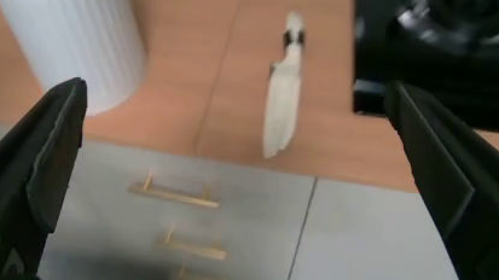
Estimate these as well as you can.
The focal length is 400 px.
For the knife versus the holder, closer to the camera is the holder.
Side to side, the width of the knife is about 44 millimeters.
